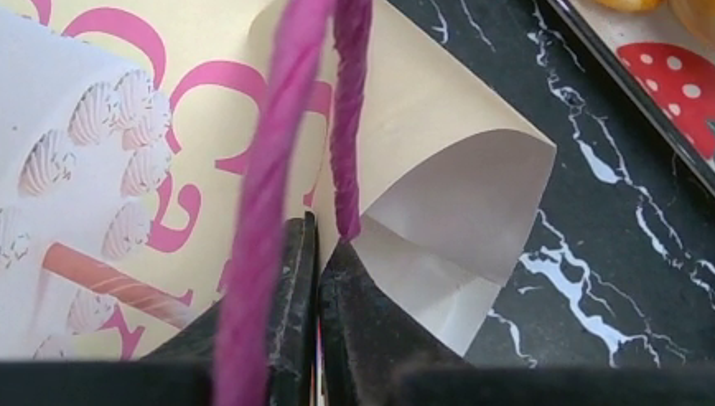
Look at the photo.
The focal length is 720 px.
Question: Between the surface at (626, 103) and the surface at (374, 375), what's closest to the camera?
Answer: the surface at (374, 375)

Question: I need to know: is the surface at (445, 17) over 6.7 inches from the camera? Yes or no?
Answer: yes

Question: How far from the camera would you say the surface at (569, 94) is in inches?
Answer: 14 inches

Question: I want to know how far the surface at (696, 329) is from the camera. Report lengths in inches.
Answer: 14 inches

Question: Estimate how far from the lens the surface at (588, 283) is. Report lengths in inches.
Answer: 13 inches

